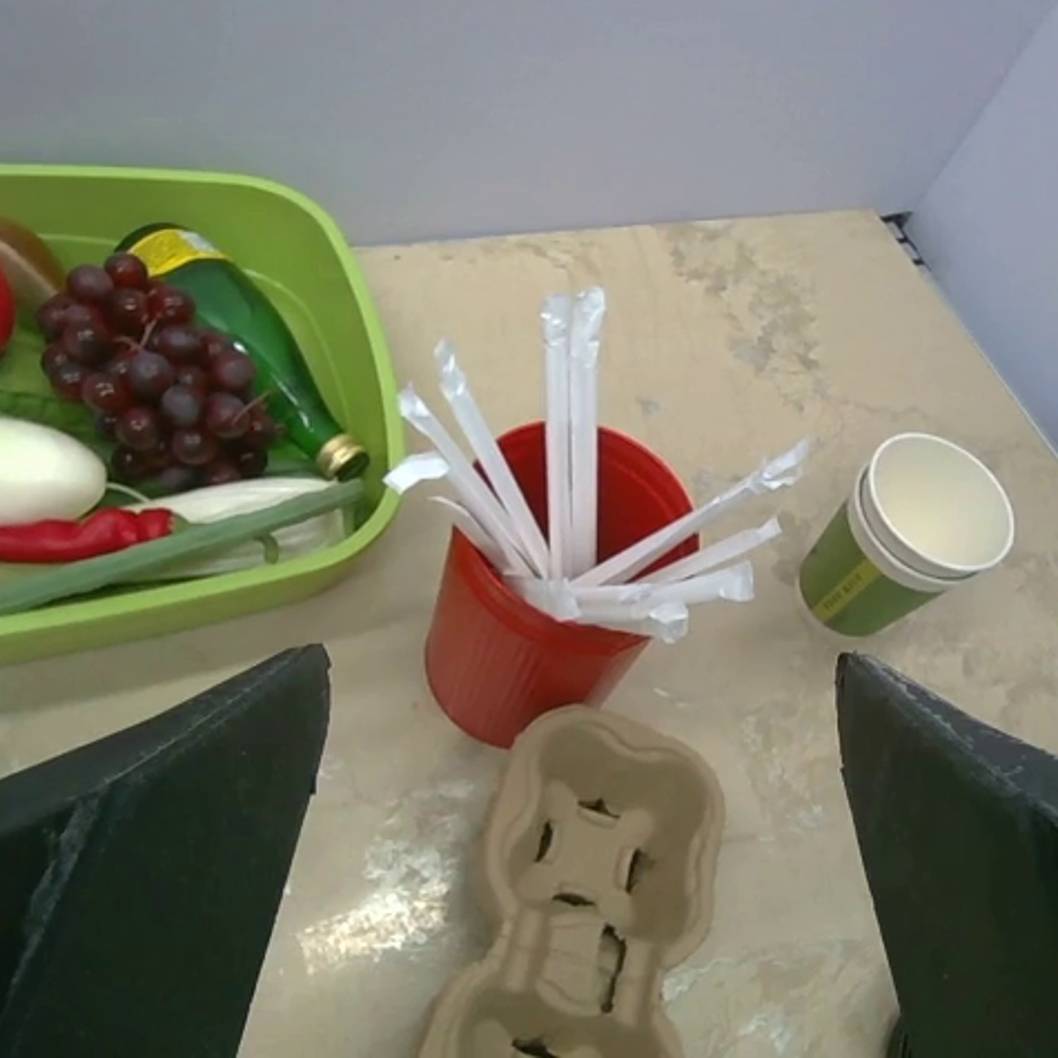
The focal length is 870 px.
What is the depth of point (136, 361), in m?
0.401
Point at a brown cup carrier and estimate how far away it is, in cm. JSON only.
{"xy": [609, 814], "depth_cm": 42.2}
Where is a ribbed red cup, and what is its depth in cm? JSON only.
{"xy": [502, 662], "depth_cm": 38.6}
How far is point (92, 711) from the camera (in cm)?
41.7
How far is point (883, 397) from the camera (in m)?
0.698
